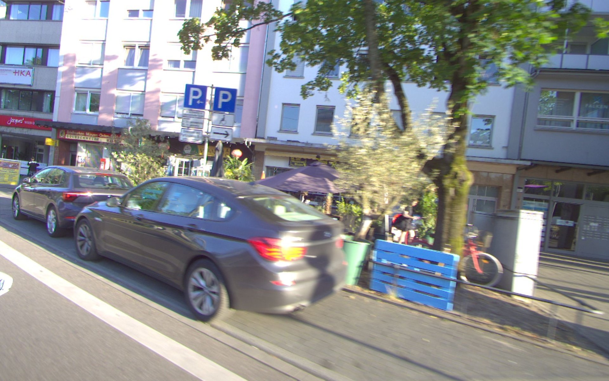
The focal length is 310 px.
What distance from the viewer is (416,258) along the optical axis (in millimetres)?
4813

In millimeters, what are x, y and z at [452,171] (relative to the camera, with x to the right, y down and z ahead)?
(2594, -470, 5537)

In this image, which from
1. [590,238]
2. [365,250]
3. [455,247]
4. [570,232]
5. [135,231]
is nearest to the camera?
[135,231]

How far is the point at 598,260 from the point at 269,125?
16573 mm

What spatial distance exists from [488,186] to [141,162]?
49.6 feet

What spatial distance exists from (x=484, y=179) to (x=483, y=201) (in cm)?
109

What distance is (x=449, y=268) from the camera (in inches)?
181

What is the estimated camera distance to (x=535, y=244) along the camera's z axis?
222 inches

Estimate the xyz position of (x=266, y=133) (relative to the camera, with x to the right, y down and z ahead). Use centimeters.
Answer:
(-221, -351, 1752)

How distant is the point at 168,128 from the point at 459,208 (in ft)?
58.4

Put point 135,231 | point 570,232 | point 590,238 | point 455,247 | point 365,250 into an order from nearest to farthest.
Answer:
point 135,231 → point 365,250 → point 455,247 → point 590,238 → point 570,232

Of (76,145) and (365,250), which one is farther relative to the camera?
(76,145)

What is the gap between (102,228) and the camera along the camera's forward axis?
4.87m

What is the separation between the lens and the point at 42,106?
28.4 m

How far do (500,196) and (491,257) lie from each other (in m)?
11.1

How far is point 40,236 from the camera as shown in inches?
258

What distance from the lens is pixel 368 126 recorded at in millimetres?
4977

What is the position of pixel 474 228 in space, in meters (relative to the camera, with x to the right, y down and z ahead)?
(3.70, 0.62, 6.85)

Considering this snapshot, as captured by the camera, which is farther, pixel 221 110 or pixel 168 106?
pixel 168 106

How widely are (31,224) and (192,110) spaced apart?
472 cm

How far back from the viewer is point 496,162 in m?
13.8

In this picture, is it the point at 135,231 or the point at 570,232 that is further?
the point at 570,232

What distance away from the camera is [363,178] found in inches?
193
